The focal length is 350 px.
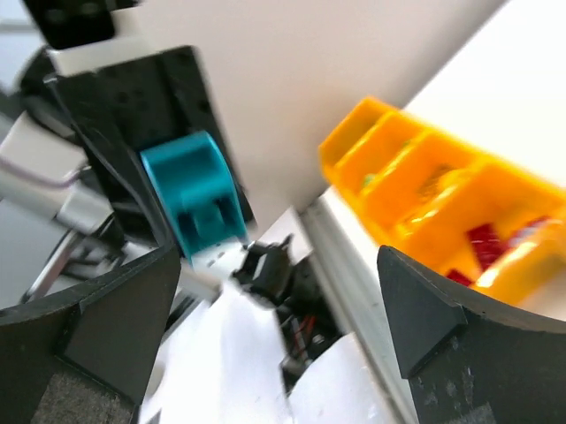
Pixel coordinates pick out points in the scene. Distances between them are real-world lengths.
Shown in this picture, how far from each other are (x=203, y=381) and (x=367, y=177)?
0.526 metres

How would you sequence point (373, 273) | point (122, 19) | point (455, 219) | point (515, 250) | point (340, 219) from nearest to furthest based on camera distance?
point (122, 19), point (515, 250), point (455, 219), point (373, 273), point (340, 219)

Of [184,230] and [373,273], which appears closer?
[184,230]

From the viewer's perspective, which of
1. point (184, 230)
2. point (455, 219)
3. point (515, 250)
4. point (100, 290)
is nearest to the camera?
point (100, 290)

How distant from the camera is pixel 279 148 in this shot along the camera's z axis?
0.767m

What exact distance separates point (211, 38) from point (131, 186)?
1.864 feet

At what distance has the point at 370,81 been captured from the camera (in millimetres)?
739

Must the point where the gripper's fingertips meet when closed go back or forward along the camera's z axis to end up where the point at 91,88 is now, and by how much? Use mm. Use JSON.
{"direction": "forward", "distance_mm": 39}

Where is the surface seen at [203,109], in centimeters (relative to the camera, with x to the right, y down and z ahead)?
(-5.2, -5.9, 20.6)

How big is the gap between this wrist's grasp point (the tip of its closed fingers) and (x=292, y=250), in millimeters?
577

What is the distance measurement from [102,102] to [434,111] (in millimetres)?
594

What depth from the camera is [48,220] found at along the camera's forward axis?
0.701 meters

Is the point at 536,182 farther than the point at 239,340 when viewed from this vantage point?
No

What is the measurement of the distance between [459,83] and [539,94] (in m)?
0.168

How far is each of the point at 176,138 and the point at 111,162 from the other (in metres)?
0.049

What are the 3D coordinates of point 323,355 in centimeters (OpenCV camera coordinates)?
(4.7, 21.2, 50.1)

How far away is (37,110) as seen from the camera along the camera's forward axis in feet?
0.857

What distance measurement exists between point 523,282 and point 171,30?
66.3 cm

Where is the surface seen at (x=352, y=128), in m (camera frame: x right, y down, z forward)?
(0.127, -0.167, 0.716)

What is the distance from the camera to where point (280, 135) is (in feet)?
2.474

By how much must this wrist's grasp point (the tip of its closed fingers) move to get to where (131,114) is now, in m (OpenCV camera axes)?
(-0.090, -0.076, 0.058)

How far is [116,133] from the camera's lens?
18.7 centimetres

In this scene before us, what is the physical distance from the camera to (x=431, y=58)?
0.741m

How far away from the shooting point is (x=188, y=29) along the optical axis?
2.072 ft

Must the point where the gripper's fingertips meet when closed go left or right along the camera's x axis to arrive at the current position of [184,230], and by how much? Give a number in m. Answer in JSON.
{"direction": "left", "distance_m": 0.044}

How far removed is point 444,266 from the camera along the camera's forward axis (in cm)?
43.2
